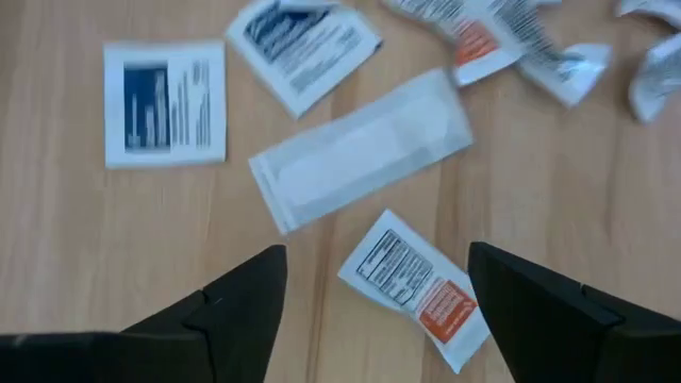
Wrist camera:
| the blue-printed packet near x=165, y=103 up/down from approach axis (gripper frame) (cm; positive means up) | 4.2 |
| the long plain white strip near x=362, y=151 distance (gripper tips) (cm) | 4.9 |
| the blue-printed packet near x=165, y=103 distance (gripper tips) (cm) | 10.9 |
